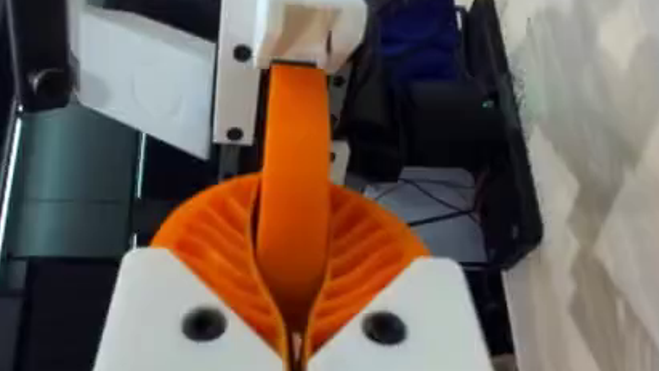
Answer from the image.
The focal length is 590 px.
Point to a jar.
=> no jar in view
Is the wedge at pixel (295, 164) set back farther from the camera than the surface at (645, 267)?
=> nope
